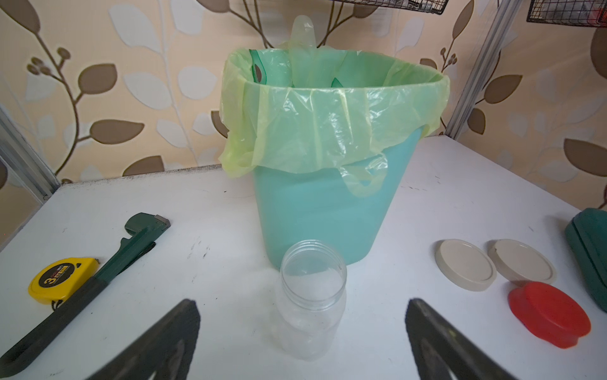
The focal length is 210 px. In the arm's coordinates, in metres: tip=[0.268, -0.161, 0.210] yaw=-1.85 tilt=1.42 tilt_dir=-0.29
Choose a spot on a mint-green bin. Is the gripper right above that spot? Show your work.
Mint-green bin: pixel (308, 206)
Going straight down, the gripper lands: below the picture
Error right in the picture ≈ 0.009 m
Error up in the picture ≈ 0.127 m
Picture right, in the arm's axes = (cos(yaw), sin(yaw)) = (cos(-1.85), sin(-1.85)) = (-0.276, -0.961)
Picture up, in the arm's axes = (-sin(yaw), cos(yaw)) = (0.961, -0.276)
Move = error right × picture right + error up × picture up = 0.009 × (-0.276, -0.961) + 0.127 × (0.961, -0.276) = (0.120, -0.044) m
New position = tip + move = (0.268, -0.161) + (0.120, -0.044) = (0.388, -0.205) m
Length of the move = √(0.120² + (-0.044)²) = 0.128 m
Lined up (within 0.02 m)? 0.128 ≥ 0.02, so no
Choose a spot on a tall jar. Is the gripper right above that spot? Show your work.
Tall jar: pixel (313, 263)
Going straight down, the gripper lands: below the picture
Error right in the picture ≈ 0.015 m
Error up in the picture ≈ 0.081 m
Picture right, in the arm's axes = (cos(yaw), sin(yaw)) = (cos(-1.85), sin(-1.85)) = (-0.276, -0.961)
Picture up, in the arm's axes = (-sin(yaw), cos(yaw)) = (0.961, -0.276)
Move = error right × picture right + error up × picture up = 0.015 × (-0.276, -0.961) + 0.081 × (0.961, -0.276) = (0.074, -0.037) m
New position = tip + move = (0.268, -0.161) + (0.074, -0.037) = (0.342, -0.198) m
Length of the move = √(0.074² + (-0.037)²) = 0.083 m
Lined up (within 0.02 m)? 0.083 ≥ 0.02, so no
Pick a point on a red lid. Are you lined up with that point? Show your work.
Red lid: pixel (547, 310)
Going straight down, the gripper lands: below the picture
Error right in the picture ≈ 0.325 m
Error up in the picture ≈ 0.087 m
Picture right, in the arm's axes = (cos(yaw), sin(yaw)) = (cos(-1.85), sin(-1.85)) = (-0.276, -0.961)
Picture up, in the arm's axes = (-sin(yaw), cos(yaw)) = (0.961, -0.276)
Move = error right × picture right + error up × picture up = 0.325 × (-0.276, -0.961) + 0.087 × (0.961, -0.276) = (-0.006, -0.336) m
New position = tip + move = (0.268, -0.161) + (-0.006, -0.336) = (0.262, -0.497) m
Length of the move = √((-0.006)² + (-0.336)²) = 0.336 m
Lined up (within 0.02 m)? 0.336 ≥ 0.02, so no
